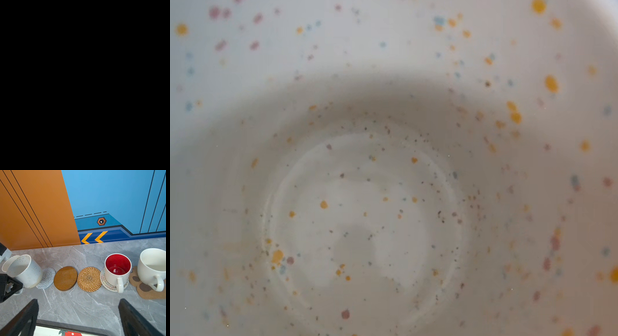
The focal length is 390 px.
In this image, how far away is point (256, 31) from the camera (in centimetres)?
7.2

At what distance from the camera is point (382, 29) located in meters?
0.082

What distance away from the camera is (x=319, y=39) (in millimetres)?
83

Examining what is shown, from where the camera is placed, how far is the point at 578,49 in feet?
0.213

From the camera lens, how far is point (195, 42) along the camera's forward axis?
2.51 inches

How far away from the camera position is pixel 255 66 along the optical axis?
3.09 inches

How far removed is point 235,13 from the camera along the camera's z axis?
6.6 centimetres
